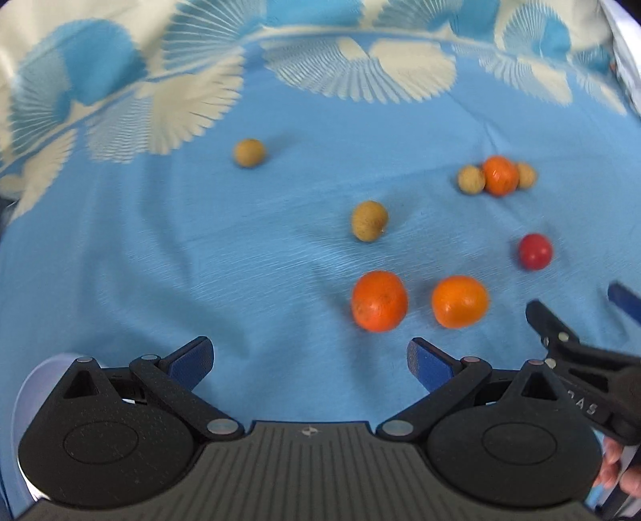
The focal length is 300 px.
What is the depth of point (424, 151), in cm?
24.6
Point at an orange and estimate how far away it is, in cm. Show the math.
Pixel: (379, 295)
Endpoints: (379, 271), (379, 332)
Apparent span = 332 - 271 = 61 px
Physical span ≈ 3.6 cm
Distance from the camera = focal length · physical span / apparent span = 300 · 3.6 / 61 = 17.7 cm
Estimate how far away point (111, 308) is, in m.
0.197
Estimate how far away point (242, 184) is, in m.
0.241
